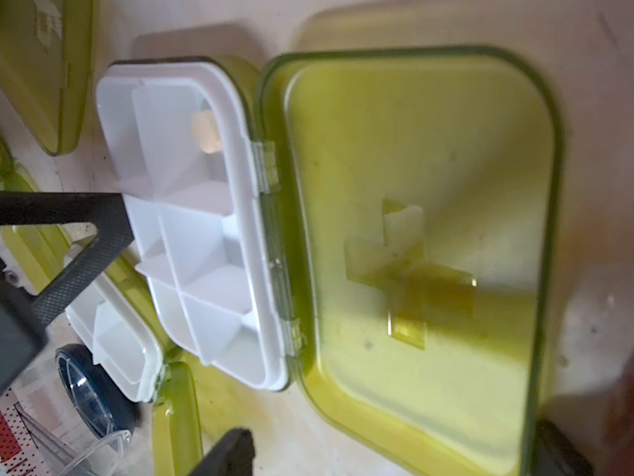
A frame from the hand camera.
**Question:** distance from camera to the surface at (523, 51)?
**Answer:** 66 mm, roughly.

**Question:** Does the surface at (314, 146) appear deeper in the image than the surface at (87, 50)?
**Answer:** no

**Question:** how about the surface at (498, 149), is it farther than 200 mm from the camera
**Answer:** no

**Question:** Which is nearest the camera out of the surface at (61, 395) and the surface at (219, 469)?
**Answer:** That's the surface at (219, 469).

